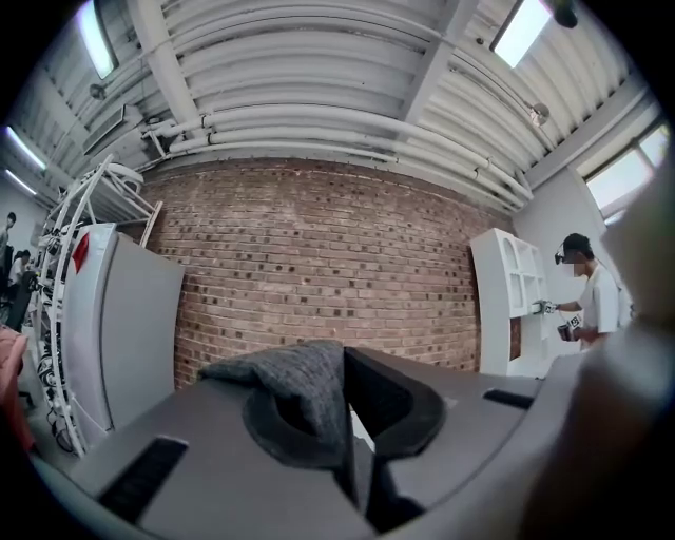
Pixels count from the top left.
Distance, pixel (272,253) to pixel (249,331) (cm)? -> 48 centimetres
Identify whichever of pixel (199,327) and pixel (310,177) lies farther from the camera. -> Pixel (310,177)
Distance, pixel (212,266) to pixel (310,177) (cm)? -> 95 centimetres
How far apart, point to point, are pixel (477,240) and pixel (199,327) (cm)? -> 209 centimetres
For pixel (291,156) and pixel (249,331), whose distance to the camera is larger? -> Pixel (291,156)
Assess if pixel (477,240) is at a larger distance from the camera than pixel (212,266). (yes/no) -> Yes
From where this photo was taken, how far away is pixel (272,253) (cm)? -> 94 centimetres
